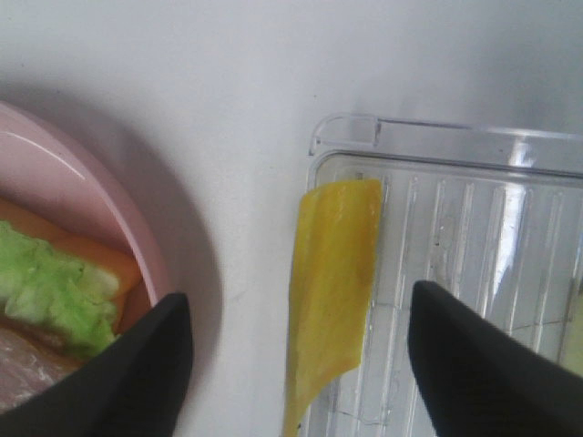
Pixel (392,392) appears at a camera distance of 20.6 cm.
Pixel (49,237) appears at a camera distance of 18.6 cm.
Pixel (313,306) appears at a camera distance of 14.6 cm.
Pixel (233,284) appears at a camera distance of 20.7 cm.
